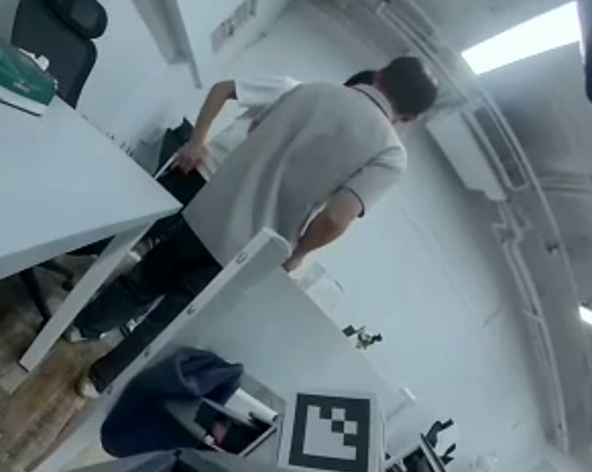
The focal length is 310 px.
Query: How far is the cloth located at 155,401 from where the picture was taken? Round it. Say it as you would aloud.
Result: twenty-two centimetres
Query: How far from the camera would you say point 350,157 is? Round it. Say it as you would aloud.
Result: ninety centimetres
Query: Depth of point 173,397 from the viewer? Round it. Say it as you would aloud.
Result: twenty-two centimetres
